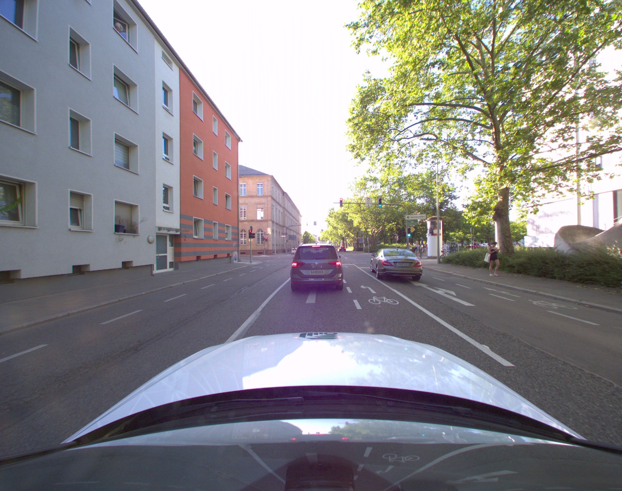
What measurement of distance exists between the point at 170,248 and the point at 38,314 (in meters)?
8.56

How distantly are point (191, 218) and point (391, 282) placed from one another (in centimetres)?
1275

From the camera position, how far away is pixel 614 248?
8.21 m

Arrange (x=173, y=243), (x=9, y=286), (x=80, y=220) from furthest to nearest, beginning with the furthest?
(x=173, y=243) → (x=80, y=220) → (x=9, y=286)

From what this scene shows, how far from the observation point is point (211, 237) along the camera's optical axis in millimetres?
17597

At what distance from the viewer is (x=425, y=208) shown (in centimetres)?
4188

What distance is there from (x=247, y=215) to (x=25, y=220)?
3385 cm

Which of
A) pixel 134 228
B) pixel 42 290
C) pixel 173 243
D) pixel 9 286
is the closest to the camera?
pixel 9 286

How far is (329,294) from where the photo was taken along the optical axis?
287 inches

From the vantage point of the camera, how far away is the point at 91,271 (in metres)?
8.64

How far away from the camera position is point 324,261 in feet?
24.2

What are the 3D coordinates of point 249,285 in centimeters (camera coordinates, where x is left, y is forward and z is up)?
(266, 937, -166)

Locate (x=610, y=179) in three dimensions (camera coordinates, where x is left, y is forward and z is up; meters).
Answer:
(-22.35, 17.61, 4.86)

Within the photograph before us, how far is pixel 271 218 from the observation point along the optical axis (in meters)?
40.3

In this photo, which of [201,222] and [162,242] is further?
[201,222]

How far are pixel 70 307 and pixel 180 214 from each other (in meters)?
8.72

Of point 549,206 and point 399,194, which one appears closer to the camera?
point 549,206

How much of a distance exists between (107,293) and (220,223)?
1217 centimetres

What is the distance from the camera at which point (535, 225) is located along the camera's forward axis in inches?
951

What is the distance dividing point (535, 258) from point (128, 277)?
17433 mm

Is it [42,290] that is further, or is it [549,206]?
[549,206]

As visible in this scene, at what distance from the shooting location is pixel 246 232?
40558 millimetres

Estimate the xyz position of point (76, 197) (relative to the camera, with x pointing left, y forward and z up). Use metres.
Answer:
(8.53, 8.30, 1.65)
